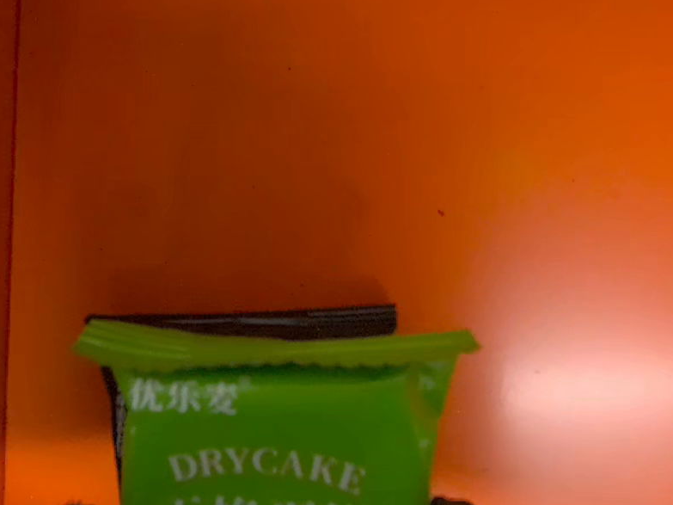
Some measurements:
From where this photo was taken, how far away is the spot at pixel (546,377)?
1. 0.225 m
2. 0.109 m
2
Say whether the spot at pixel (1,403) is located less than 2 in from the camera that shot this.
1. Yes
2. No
2
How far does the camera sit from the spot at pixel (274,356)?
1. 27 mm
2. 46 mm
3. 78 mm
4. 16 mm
3
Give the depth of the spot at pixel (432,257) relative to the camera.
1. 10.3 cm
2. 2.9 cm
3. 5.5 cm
1
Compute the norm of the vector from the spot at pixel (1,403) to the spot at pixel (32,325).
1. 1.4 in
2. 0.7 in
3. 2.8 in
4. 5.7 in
2
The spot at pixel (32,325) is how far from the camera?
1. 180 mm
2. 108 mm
2
